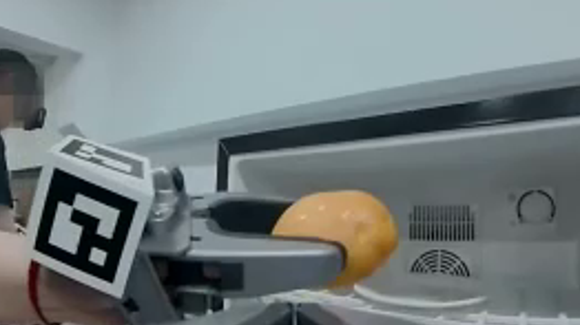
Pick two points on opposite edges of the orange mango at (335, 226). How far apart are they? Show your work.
Real size ≈ 6.7 cm
Edge pixels: (306, 198), (377, 268)
Size in pixels = √((377 − 306)² + (268 − 198)²) = 100 px
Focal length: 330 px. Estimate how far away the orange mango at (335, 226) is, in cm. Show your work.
Depth = focal length × real size ÷ size in pixels = 330 × 6.7 ÷ 100 = 22.1 cm
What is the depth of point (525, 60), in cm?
70.4
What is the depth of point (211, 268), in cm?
18.2
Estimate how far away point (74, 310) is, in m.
0.180
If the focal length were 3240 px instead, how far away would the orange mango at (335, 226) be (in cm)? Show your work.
Depth = focal length × real size ÷ size in pixels = 3240 × 6.7 ÷ 100 = 217.1 cm
